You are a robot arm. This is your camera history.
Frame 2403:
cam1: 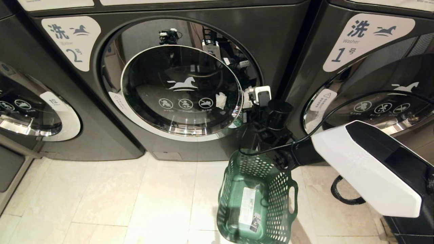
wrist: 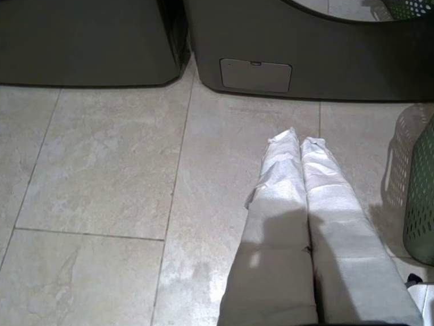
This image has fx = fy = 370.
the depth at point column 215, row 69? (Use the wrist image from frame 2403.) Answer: 88.7 cm.
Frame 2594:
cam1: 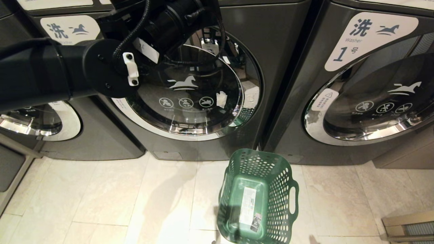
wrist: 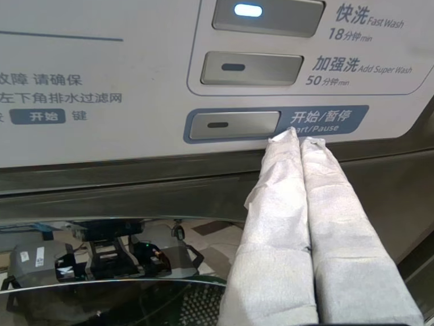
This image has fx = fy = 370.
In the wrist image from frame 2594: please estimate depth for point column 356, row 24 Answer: 9.6 cm.
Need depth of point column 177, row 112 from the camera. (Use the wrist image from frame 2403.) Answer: 98.4 cm.
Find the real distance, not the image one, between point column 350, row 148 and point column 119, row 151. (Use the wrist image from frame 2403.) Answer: 58.3 cm.
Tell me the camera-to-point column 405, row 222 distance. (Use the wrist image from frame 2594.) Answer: 24.1 cm.
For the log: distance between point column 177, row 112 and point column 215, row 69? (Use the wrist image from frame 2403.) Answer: 16.5 cm.
